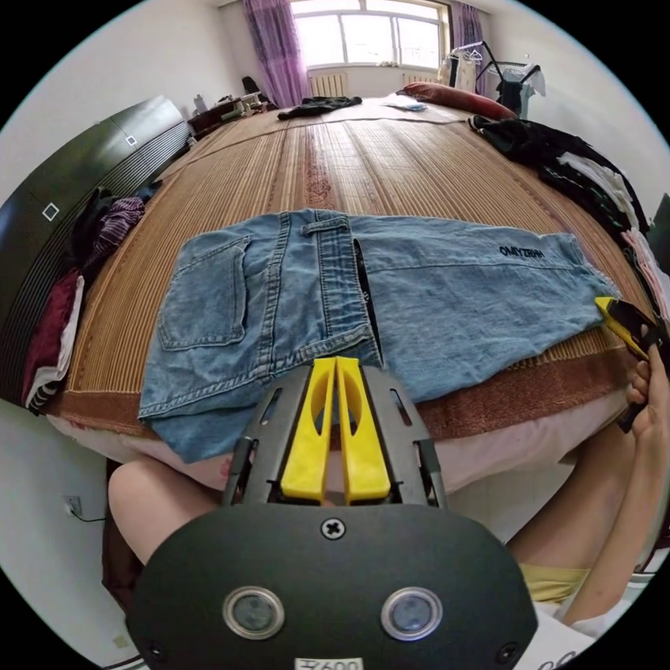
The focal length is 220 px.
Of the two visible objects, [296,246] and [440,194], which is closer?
[296,246]

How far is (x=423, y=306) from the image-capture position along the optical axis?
1.385ft

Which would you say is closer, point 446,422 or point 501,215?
point 446,422

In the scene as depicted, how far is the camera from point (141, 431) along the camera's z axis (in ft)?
1.30

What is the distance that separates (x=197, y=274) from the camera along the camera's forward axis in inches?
19.45

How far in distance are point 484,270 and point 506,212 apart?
0.39 meters

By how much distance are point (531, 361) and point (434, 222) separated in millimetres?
419

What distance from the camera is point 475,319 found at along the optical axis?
402 millimetres

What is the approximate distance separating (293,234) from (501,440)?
61.4cm

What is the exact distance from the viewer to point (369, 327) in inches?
14.51

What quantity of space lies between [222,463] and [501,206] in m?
1.12

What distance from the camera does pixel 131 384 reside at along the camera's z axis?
0.45 m

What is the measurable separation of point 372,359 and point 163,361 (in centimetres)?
47.4

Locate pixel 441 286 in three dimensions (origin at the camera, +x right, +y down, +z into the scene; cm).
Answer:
(22.4, -10.6, 44.0)

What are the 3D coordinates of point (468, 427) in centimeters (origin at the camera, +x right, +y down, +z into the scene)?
(24.0, 15.8, 33.4)

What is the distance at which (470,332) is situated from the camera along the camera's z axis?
391mm

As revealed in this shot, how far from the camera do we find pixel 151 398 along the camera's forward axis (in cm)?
39.7

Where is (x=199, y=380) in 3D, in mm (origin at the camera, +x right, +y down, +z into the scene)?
(-264, 84, 383)

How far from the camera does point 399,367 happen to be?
370 millimetres

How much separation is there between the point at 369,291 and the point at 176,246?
74.9 cm

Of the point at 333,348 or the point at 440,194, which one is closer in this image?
the point at 333,348
